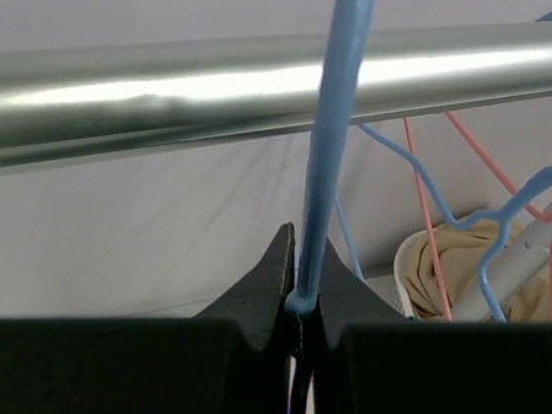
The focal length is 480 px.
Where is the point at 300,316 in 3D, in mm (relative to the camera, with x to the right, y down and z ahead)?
(5, 20, 91)

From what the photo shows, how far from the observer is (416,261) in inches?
22.88

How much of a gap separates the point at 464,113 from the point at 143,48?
0.437m

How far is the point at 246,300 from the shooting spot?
0.296ft

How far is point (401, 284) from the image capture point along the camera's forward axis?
568mm

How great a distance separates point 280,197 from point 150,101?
0.406 meters

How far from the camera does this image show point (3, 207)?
390mm

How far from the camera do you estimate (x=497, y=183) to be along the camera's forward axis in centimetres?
60.1

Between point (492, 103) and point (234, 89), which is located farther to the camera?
point (492, 103)

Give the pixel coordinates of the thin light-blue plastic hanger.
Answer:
(346, 65)

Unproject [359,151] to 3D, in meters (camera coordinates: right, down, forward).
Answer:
(0.082, -0.054, 0.463)

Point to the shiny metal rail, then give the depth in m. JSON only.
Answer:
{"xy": [155, 107], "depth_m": 0.082}

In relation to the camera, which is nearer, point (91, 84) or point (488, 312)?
point (91, 84)

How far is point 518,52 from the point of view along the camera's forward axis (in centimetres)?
10.9

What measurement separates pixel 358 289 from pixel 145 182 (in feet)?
1.129

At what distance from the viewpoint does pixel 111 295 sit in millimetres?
542

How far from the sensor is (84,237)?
0.448m

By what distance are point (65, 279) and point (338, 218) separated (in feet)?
0.959

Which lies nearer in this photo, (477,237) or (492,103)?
(492,103)
